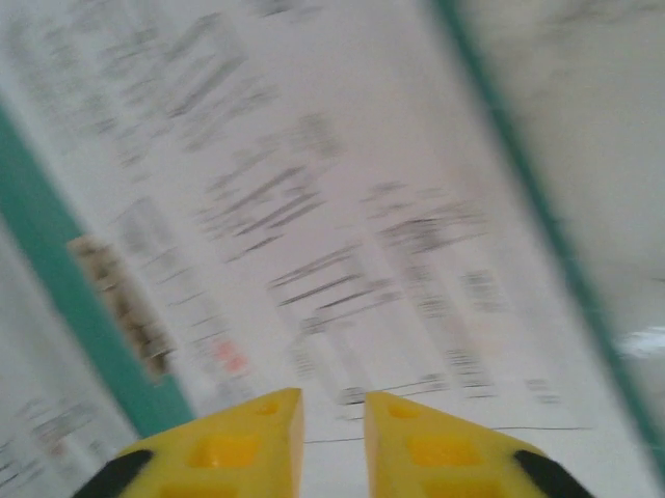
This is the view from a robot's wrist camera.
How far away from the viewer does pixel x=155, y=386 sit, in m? Roughly 0.261 meters.
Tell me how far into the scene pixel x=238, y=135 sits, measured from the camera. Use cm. 15.7 centimeters or so.
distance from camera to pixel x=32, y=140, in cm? It's 22.7 centimeters away.
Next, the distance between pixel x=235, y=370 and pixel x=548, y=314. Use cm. I get 15.5 centimeters.
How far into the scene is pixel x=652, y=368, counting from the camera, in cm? 11.7 centimeters, roughly.
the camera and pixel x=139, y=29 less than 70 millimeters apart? No.
